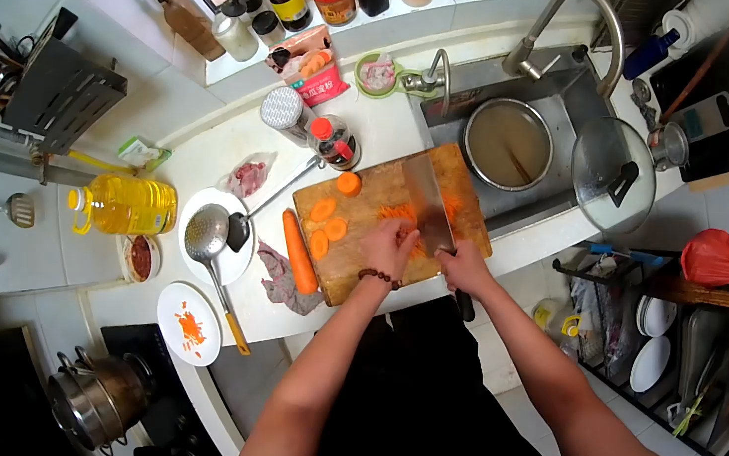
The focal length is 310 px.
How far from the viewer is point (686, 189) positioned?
682mm

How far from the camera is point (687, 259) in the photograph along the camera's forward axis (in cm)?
47.8

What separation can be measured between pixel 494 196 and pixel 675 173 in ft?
2.076

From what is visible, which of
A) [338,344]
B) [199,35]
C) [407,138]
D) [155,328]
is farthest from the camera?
[155,328]

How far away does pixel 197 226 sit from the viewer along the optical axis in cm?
68.7

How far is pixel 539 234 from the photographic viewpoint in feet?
2.137

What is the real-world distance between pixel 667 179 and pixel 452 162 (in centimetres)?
70.1

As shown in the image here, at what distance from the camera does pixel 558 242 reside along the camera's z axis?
640mm

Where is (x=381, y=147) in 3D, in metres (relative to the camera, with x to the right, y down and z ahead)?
(0.038, -0.183, 0.683)

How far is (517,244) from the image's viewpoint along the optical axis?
0.660 meters

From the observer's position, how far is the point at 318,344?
39.9 cm

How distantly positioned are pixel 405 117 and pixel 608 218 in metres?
0.585

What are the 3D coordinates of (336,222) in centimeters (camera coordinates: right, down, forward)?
(-6.0, -1.1, 66.4)

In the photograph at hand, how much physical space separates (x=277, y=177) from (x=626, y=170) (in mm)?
887

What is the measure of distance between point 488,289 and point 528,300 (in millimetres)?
1215

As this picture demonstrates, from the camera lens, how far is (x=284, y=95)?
1.755 feet

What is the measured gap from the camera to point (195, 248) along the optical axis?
0.683m

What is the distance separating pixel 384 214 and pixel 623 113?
759mm

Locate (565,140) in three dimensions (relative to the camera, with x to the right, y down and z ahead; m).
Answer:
(0.659, -0.275, 0.816)

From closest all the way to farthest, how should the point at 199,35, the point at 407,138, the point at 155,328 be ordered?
the point at 199,35 → the point at 407,138 → the point at 155,328

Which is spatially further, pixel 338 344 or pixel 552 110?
pixel 552 110

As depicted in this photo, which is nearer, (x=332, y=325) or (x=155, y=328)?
(x=332, y=325)

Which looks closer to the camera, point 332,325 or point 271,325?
point 332,325
